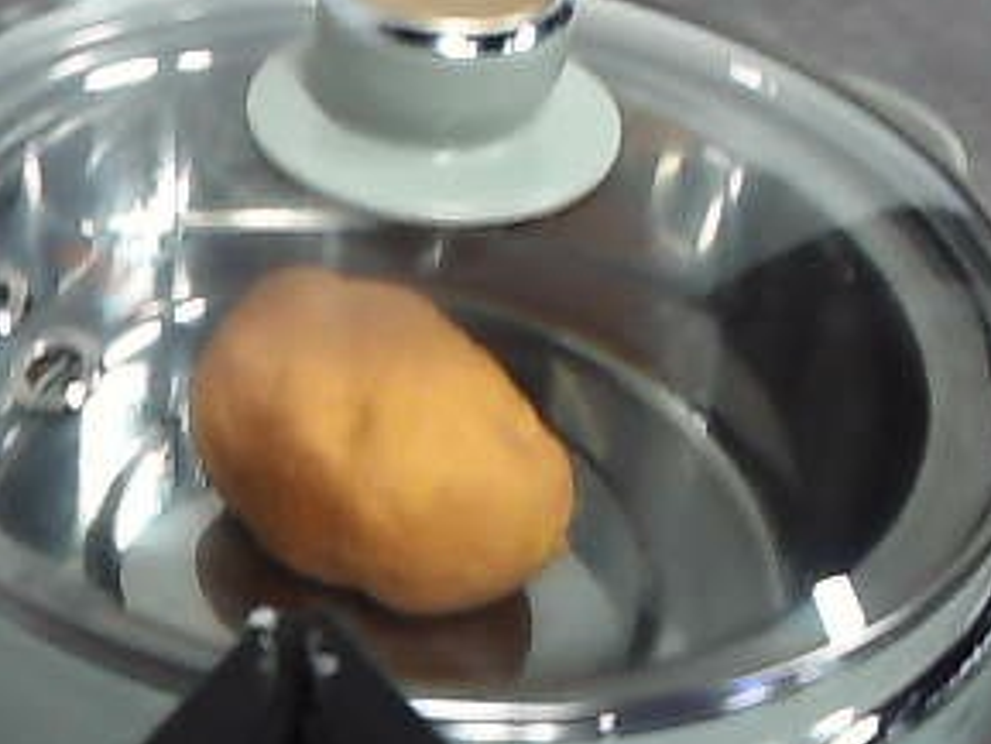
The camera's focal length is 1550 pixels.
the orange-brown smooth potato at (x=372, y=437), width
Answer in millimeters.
86 millimeters
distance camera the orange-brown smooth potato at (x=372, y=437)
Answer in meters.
0.320 meters
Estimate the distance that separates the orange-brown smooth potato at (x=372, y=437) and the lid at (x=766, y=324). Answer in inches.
4.0 inches
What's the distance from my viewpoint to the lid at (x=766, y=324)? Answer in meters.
0.355 meters
